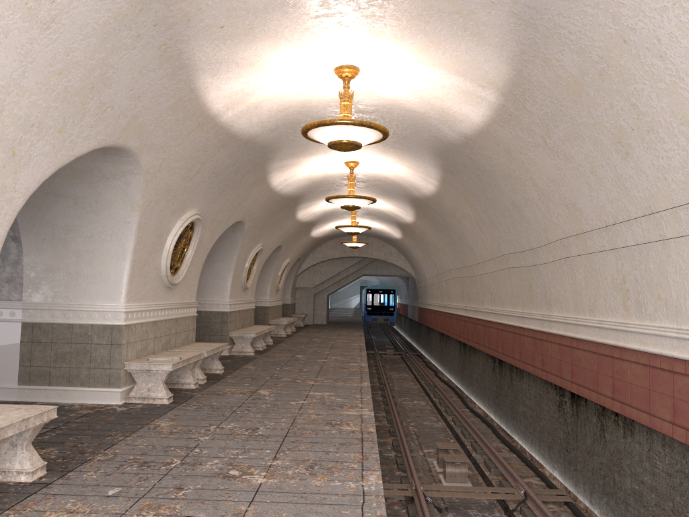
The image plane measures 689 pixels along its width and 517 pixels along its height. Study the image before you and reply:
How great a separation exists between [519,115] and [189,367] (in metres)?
5.69

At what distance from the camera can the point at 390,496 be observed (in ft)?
23.9

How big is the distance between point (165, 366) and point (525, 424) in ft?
19.1

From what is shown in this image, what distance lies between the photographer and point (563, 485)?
771 centimetres

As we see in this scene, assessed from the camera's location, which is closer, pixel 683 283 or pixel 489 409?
pixel 683 283

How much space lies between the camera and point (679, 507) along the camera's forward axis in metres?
5.07

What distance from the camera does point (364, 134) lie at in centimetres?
659

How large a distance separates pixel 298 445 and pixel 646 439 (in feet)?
10.8

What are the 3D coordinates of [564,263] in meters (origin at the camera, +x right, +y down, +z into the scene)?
(2.77, 0.06, 7.51)

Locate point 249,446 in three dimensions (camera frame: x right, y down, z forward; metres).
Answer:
(-0.88, 1.73, 5.50)

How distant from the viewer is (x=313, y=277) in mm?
26873

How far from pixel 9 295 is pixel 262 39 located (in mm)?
4608

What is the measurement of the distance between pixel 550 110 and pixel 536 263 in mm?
3360

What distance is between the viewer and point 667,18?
145 inches

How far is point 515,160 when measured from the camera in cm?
738

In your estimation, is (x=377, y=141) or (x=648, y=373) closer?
(x=648, y=373)

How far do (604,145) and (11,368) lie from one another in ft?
23.6

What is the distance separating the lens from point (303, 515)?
3.82 meters

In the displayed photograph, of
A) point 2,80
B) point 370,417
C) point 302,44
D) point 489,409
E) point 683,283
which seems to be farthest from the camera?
point 489,409

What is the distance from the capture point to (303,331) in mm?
22342

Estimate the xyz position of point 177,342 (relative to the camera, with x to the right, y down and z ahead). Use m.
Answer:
(-2.70, 1.36, 9.68)

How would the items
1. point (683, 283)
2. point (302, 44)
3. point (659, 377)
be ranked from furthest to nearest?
point (302, 44), point (659, 377), point (683, 283)
